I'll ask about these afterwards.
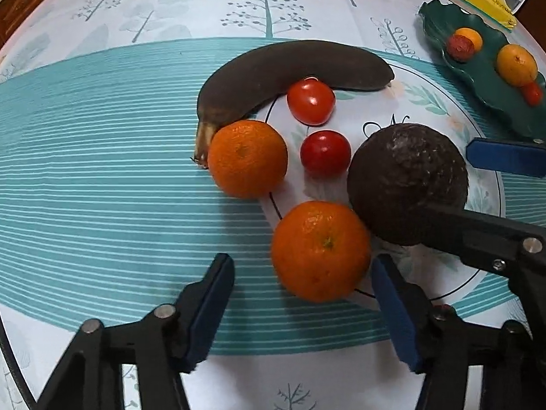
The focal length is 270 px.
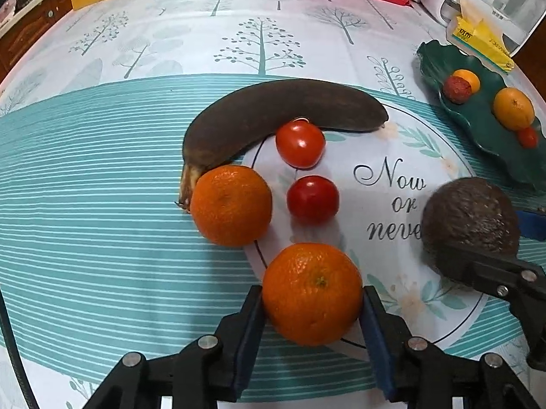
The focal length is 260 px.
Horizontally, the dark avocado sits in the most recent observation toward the right.
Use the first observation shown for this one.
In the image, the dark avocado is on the right.
